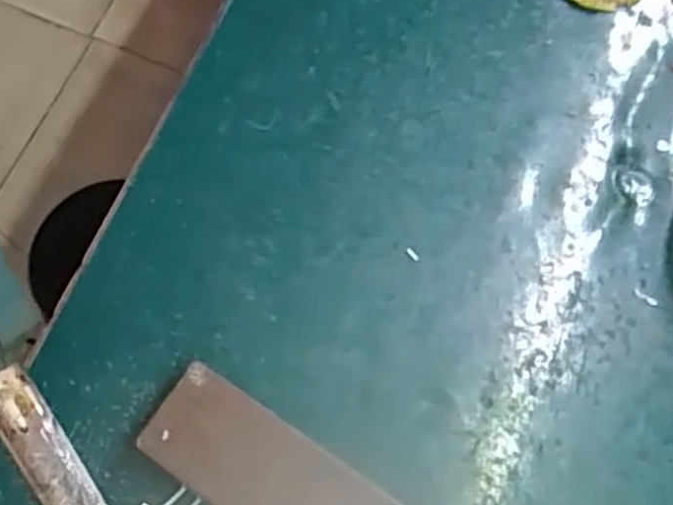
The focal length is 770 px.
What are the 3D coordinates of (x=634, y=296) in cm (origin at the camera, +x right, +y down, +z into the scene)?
(11.0, 1.6, 30.5)

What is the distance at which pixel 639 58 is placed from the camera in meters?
0.34

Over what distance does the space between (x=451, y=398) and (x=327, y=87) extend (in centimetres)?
13.0

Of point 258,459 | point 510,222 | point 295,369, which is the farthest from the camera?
point 510,222

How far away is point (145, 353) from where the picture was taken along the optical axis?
27.0 cm

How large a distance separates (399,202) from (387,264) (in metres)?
0.03

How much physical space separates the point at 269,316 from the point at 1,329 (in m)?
0.12

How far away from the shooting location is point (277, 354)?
0.909ft

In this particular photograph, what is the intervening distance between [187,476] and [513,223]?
15.4 cm

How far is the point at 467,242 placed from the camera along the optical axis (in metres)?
0.30

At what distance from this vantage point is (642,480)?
284 mm

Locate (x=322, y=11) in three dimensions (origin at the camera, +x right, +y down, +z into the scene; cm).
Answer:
(-0.6, -10.2, 32.3)

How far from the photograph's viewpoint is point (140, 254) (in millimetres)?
281

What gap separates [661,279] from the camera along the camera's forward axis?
30.8cm

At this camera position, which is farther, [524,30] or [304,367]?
[524,30]

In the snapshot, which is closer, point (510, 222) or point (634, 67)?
point (510, 222)

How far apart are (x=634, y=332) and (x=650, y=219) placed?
4.8cm

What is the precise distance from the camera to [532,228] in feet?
1.00

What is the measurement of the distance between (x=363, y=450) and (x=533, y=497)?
0.06 metres

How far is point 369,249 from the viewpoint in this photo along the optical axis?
0.964 ft

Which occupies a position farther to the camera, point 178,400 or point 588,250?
point 588,250

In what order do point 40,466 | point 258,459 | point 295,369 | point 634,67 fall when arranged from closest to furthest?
1. point 40,466
2. point 258,459
3. point 295,369
4. point 634,67

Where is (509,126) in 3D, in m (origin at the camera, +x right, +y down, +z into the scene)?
(0.068, -0.051, 0.317)
